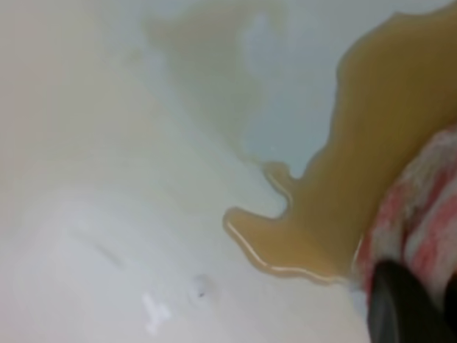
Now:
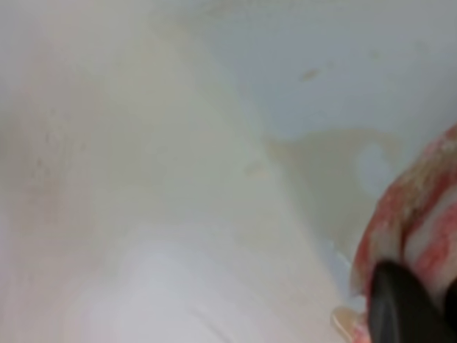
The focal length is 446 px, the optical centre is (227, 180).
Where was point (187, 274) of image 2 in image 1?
[69, 188]
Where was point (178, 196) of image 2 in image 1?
[55, 97]
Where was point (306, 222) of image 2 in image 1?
[199, 115]
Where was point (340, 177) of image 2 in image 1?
[236, 58]
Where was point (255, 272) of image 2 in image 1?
[145, 179]
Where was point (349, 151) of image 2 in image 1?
[246, 26]
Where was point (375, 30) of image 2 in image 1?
out of view
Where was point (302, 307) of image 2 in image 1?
[197, 213]
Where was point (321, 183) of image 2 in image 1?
[215, 67]
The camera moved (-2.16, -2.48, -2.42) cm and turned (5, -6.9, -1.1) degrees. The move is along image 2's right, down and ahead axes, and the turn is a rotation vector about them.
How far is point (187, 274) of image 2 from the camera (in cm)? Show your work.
Match in image 1: (69, 188)
Lens distortion: small
Without the rotation = (69, 188) rotated by (-5, 6.9, 1.1) degrees = (126, 224)
Disparity in x = 126 - 187 = -61 px
Pixels from centre = 126 - 227 = -101 px
Depth = (focal length × move right - pixels from centre × move ahead) / disparity = (446 × (-2.16) - (-101) × (-2.42)) / (-61) = (-963.36 - 244.42) / (-61) = -1207.78 / (-61) = 19.8 cm
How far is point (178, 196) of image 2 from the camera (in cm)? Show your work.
Match in image 1: (55, 97)
Lens distortion: small
Without the rotation = (55, 97) rotated by (-5, 6.9, 1.1) degrees = (117, 136)
Disparity in x = 117 - 178 = -61 px
Pixels from centre = 117 - 227 = -110 px
Depth = (focal length × move right - pixels from centre × move ahead) / disparity = (446 × (-2.16) - (-110) × (-2.42)) / (-61) = (-963.36 - 266.2) / (-61) = -1229.56 / (-61) = 20.2 cm
